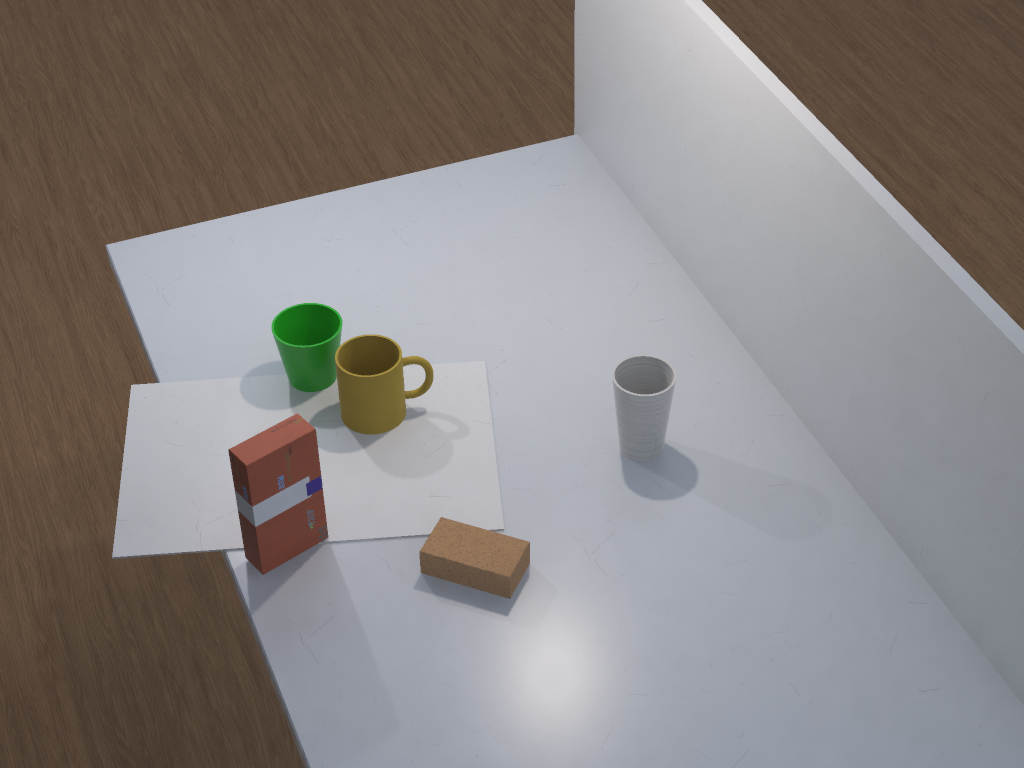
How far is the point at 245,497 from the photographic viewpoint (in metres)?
2.008

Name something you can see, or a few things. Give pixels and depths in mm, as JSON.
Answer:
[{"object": "cup", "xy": [643, 405], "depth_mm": 2135}, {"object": "box", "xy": [279, 493], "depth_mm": 2021}]

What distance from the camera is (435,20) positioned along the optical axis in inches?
175.04

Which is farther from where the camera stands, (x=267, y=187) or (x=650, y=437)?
(x=267, y=187)

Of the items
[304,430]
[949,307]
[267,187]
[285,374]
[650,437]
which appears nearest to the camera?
[949,307]

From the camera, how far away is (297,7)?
450.6 cm

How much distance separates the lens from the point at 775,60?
4277 millimetres

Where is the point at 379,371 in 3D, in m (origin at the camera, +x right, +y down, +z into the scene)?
(-0.163, -0.015, 2.284)

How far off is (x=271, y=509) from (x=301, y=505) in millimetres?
42

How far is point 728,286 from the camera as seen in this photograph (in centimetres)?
236.2

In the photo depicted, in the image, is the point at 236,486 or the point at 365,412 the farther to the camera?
the point at 365,412

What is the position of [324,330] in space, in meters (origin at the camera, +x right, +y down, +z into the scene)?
(-0.235, -0.067, 2.325)

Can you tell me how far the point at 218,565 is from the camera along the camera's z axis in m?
3.083

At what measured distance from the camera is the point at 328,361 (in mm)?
2282

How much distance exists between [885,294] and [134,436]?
915 millimetres

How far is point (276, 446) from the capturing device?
198.6 cm

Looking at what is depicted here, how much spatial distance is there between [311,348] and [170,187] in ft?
5.860

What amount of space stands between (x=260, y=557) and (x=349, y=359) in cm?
31.1
